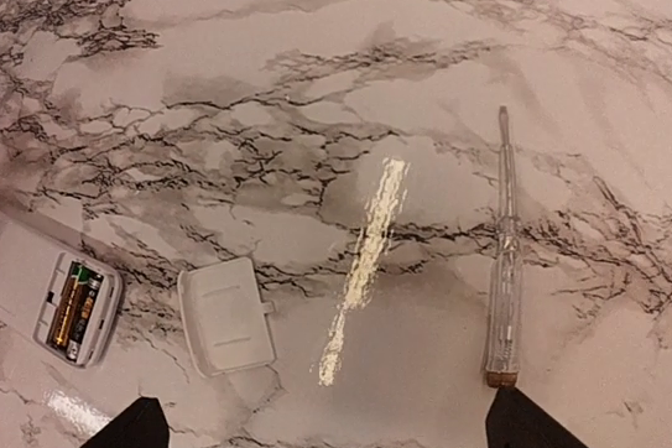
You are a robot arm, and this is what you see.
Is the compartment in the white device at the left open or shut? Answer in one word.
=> open
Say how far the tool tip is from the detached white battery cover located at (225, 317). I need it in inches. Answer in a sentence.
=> From the end effector fingertips to the detached white battery cover located at (225, 317) it is 3.9 in.
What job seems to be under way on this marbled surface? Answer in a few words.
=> changing a device's batteries
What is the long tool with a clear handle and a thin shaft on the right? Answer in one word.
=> screwdriver
